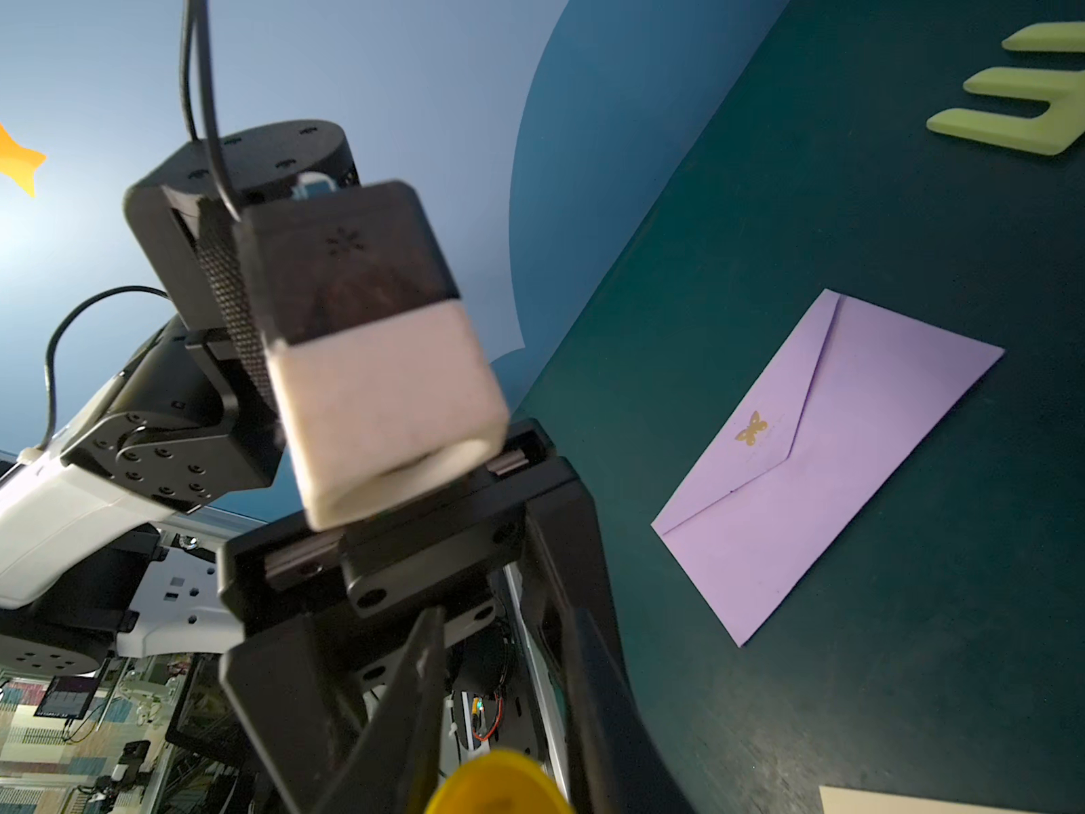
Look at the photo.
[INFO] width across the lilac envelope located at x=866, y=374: 11 cm.
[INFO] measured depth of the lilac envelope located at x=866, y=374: 30 cm.
